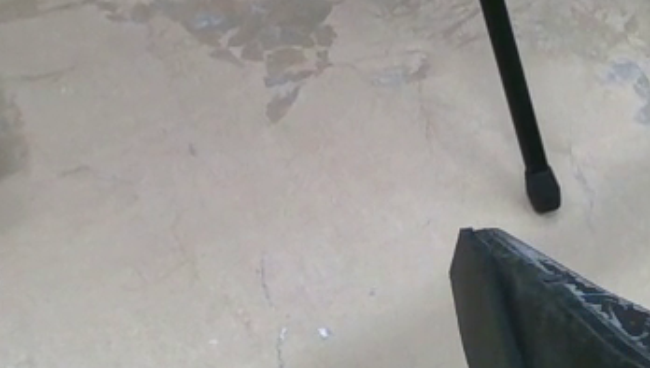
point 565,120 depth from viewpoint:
522 millimeters.
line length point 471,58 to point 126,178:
243 millimeters.
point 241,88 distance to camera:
512 millimeters.
